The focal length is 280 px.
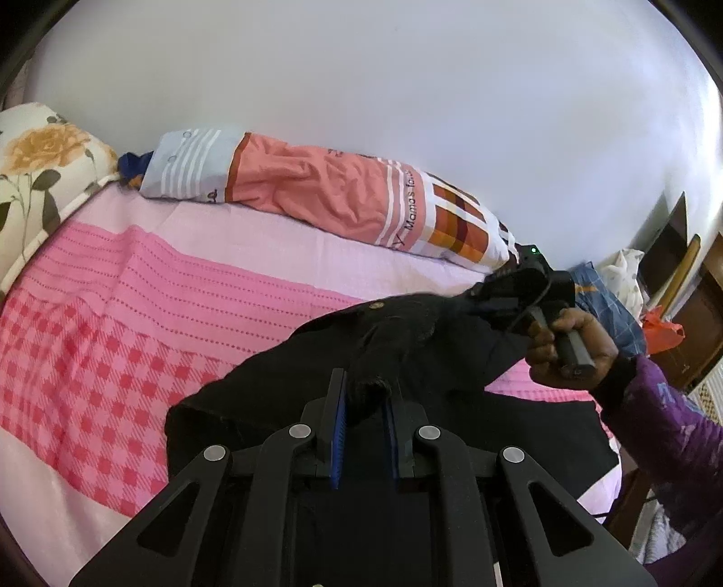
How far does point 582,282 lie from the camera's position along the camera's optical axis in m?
0.840

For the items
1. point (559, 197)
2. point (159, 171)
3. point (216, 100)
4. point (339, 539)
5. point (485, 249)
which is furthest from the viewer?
point (559, 197)

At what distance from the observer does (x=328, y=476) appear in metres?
0.063

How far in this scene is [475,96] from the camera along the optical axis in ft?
1.436

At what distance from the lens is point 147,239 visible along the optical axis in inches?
9.68

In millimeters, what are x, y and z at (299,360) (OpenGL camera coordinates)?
(-47, -42, -204)

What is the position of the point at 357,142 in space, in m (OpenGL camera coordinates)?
(-0.009, 0.331, -0.496)

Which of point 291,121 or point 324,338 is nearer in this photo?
point 324,338

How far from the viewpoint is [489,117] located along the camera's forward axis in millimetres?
476

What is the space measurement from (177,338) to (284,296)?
0.135 meters

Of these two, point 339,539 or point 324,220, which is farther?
point 324,220

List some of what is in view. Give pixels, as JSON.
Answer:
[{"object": "floral cushion", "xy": [32, 181]}, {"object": "black pants", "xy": [316, 375]}]

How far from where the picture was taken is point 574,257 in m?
0.877

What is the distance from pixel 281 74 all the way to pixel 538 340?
582 millimetres

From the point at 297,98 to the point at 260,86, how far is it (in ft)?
0.256

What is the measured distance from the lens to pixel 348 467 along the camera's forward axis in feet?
0.512

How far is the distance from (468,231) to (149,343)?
0.562 meters

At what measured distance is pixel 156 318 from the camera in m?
0.214
